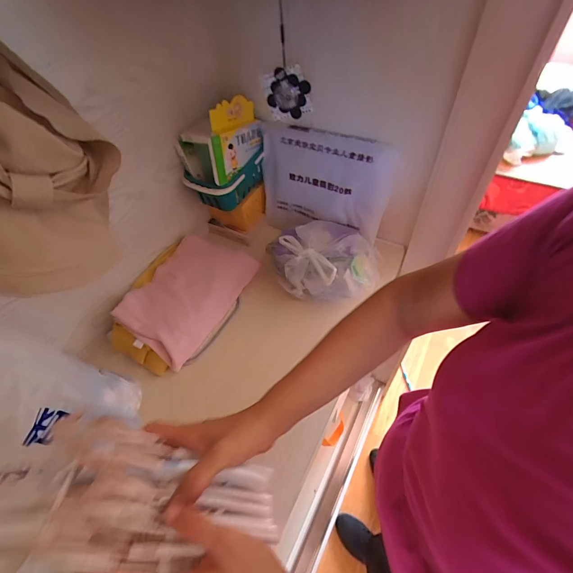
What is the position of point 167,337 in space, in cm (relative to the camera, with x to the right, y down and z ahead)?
(-22.8, 9.8, 61.8)

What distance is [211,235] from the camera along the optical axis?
862 mm

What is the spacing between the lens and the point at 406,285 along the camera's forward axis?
1.301ft

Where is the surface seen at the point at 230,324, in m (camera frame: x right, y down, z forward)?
(-0.120, 0.082, 0.696)

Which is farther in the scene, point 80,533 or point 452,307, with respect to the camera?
point 452,307

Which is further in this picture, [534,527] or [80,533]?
[80,533]

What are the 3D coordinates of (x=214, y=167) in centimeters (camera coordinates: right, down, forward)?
(-14.2, -23.6, 64.0)

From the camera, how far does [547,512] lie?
184 mm

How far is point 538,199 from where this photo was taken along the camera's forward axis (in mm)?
1554

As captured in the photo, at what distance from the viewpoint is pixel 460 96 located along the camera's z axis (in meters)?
0.484

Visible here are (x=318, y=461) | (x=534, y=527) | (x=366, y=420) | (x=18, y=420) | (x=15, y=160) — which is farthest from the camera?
(x=366, y=420)

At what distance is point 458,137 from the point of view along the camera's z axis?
520 millimetres

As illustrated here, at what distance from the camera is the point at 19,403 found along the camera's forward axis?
411 millimetres

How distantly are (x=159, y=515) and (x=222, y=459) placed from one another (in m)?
0.069

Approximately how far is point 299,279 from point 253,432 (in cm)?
38.0

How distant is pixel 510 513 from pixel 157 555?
0.906 ft

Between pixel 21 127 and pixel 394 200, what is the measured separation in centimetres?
61.7

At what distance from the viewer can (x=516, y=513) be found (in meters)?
0.199

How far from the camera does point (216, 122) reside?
61.2 cm

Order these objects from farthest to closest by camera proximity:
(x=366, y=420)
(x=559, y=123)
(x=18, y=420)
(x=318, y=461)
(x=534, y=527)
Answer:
(x=559, y=123) → (x=366, y=420) → (x=318, y=461) → (x=18, y=420) → (x=534, y=527)

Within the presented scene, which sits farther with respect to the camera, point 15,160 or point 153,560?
point 15,160

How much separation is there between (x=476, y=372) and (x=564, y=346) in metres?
0.071

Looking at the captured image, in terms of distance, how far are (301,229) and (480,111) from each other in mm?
355
